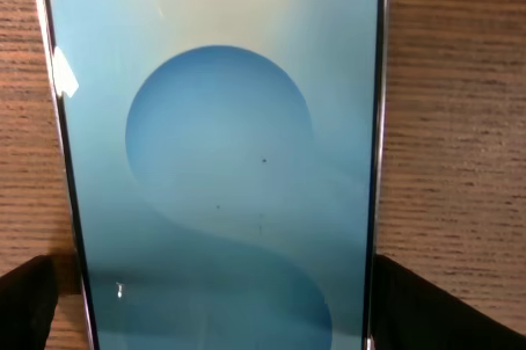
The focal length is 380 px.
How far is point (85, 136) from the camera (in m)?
0.09
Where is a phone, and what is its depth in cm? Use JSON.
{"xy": [214, 36], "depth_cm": 7.9}
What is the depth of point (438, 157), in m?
0.09
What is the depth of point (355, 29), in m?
0.08
